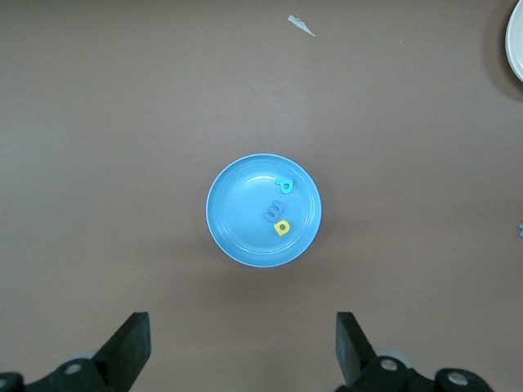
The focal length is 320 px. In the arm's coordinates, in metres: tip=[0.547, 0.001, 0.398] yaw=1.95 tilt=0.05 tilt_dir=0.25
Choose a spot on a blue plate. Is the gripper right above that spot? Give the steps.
Blue plate: pixel (264, 203)
Going straight down, the gripper lands at: (260, 202)
Gap right in the image ~ 0.008 m
Gap up in the image ~ -0.002 m
Image right, in the arm's axes = (cos(yaw), sin(yaw)) = (cos(1.95), sin(1.95)) = (-0.370, 0.929)
Image up, in the arm's axes = (-sin(yaw), cos(yaw)) = (-0.929, -0.370)
Move = gap right * image right + gap up * image up = 0.008 * (-0.370, 0.929) + (-0.002) * (-0.929, -0.370) = (-0.001, 0.008) m
Target = tip + move = (0.547, 0.001) + (-0.001, 0.008) = (0.546, 0.009) m
Length of the move = sqrt((-0.001)**2 + 0.008**2) = 0.008 m
Lined up (within 0.02 m)? 0.008 < 0.02, so yes
